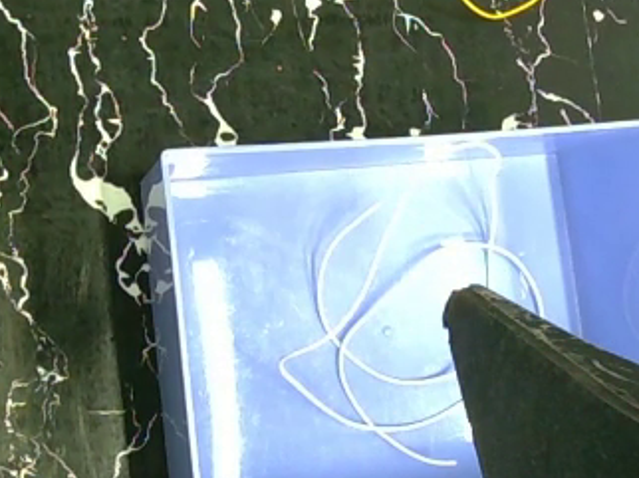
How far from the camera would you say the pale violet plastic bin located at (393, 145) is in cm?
~31.0 cm
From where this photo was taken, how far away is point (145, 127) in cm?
~34.7 cm
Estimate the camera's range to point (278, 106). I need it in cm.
~37.1 cm
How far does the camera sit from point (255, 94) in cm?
~36.7 cm
